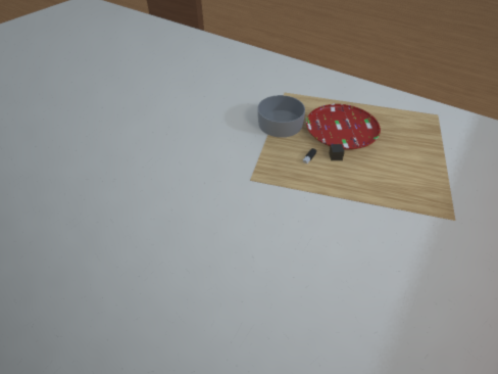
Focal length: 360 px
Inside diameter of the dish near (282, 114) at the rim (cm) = 11.4
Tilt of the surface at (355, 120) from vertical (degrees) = 89
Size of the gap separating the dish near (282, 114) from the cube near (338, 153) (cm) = 9.9
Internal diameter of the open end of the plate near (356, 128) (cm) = 17.8
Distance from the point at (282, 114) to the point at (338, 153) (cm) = 21.0
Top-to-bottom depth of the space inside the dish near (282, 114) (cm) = 4.4
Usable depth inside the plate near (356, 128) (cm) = 1.2
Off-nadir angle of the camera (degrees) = 43
